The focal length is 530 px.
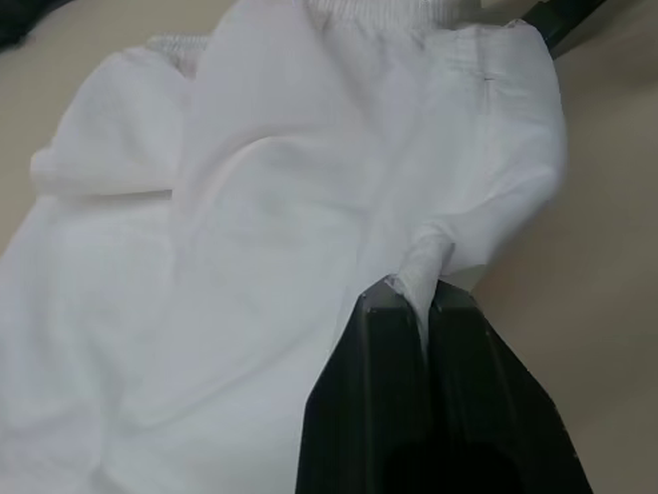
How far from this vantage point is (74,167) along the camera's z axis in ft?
0.796

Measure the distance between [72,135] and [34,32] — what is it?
309mm

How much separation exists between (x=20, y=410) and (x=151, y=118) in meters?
0.135

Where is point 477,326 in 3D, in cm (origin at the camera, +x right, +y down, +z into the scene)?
(2.1, 1.1, 7.3)

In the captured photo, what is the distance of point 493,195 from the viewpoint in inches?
4.12

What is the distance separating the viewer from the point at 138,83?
25.1 centimetres

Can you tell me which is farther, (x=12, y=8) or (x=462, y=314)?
(x=12, y=8)

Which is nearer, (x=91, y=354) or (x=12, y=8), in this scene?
(x=91, y=354)

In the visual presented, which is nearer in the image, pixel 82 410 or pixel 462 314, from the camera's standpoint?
pixel 462 314

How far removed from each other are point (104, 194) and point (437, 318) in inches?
8.10

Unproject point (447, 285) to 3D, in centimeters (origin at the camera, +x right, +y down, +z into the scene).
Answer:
(2.0, 0.6, 8.5)

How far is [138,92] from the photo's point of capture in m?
0.247

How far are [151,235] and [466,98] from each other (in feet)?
0.477

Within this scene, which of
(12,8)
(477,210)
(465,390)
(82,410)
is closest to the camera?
(465,390)

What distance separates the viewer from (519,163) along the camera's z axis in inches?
4.27

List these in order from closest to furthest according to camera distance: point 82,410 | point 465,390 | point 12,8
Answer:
point 465,390, point 82,410, point 12,8

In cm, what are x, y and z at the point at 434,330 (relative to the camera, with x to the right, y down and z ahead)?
(1.5, 1.2, 7.2)

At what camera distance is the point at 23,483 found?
198mm

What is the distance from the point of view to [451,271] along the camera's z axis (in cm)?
9.1

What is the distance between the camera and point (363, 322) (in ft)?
0.239

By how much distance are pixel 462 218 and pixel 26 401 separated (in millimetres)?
205

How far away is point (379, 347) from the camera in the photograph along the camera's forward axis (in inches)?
2.68

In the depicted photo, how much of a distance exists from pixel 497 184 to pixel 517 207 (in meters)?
0.010
